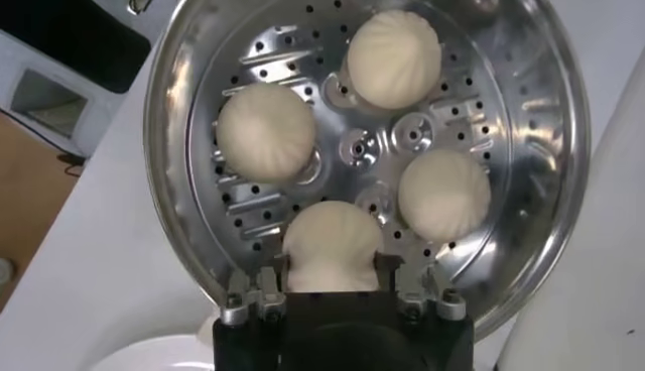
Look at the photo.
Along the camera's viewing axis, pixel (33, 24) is 70 centimetres out.
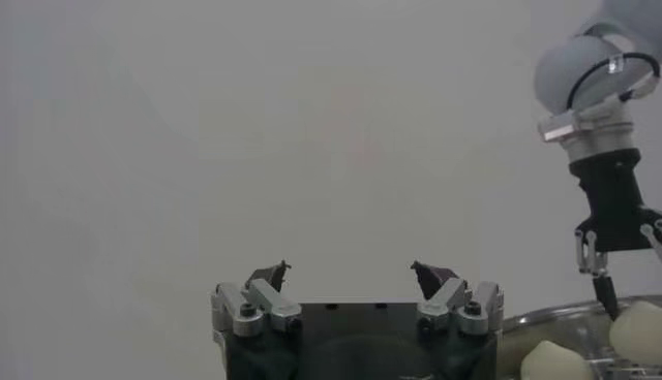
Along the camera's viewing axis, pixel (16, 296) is 53 centimetres out.
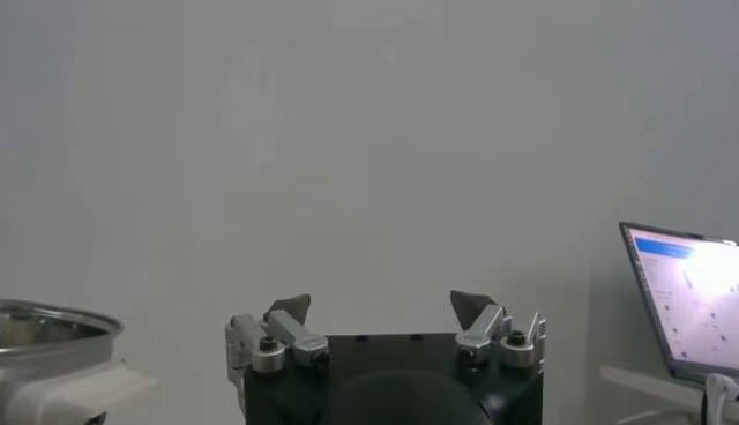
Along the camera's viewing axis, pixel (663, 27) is 77 centimetres out.
